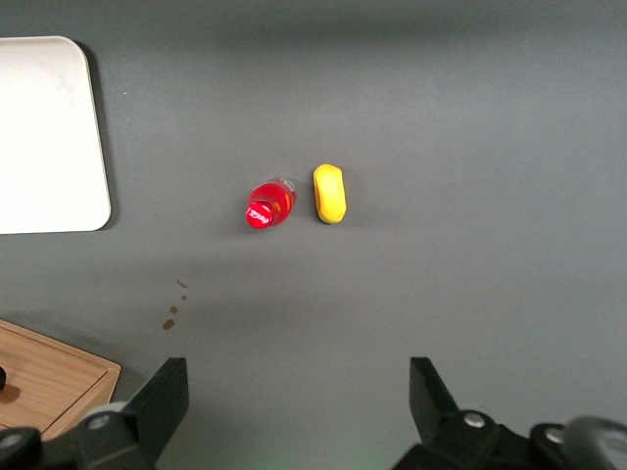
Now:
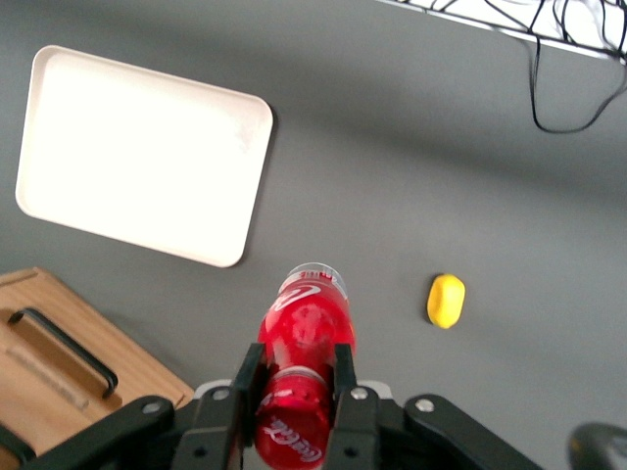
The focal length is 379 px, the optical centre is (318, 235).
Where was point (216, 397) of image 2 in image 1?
on the gripper
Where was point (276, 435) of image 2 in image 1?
moved
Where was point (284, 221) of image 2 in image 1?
[141, 163]
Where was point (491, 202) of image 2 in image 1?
[346, 73]
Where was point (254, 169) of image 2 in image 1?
[89, 118]
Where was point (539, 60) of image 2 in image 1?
out of view
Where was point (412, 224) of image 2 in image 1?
[273, 124]
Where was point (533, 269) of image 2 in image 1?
[416, 133]
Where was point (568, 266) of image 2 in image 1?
[452, 118]
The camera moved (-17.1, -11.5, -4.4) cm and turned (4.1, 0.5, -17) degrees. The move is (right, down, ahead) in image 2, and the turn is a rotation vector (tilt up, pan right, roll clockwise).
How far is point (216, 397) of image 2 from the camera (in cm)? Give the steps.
Same point in image 1: it moves with the camera, so can't triangulate
Depth ~ 10.7 cm
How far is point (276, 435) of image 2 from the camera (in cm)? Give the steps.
Same point in image 1: it moved, so can't triangulate
Depth ~ 11.8 cm
